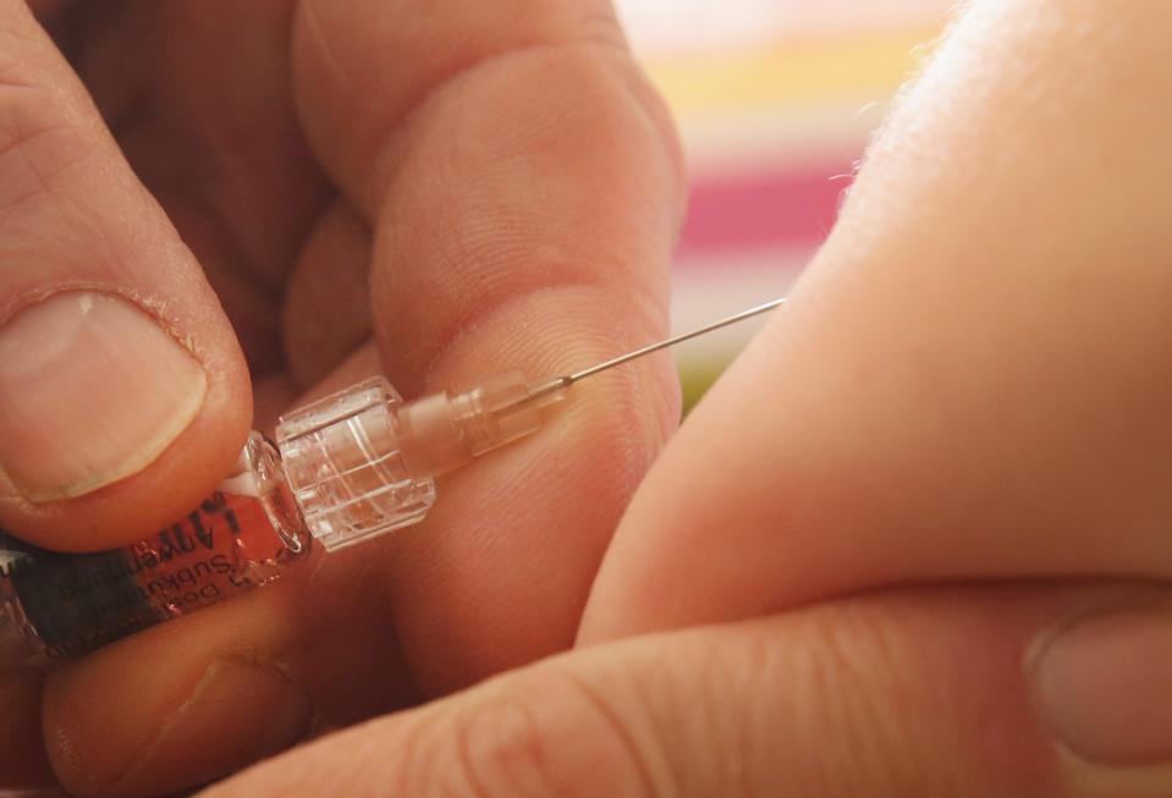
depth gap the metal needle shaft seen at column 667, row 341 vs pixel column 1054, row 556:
0.02 m
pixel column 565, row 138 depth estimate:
0.12 m
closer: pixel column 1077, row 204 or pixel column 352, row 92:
Pixel column 1077, row 204
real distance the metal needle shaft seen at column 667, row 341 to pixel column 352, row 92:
0.04 m
